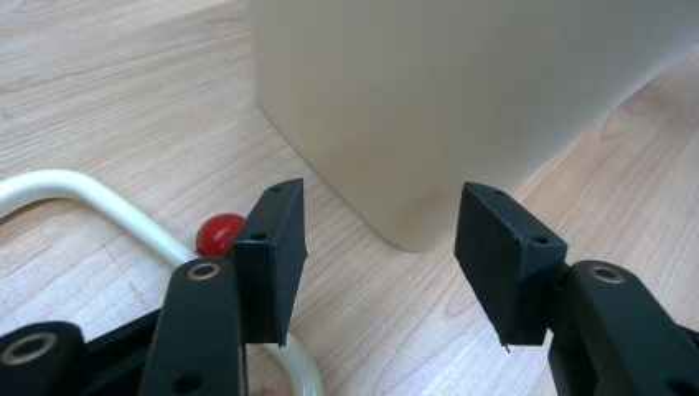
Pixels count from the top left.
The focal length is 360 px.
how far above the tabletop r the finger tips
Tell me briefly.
The tips are 6.0 centimetres up.

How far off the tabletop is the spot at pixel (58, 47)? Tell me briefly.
It's 0.0 centimetres up.

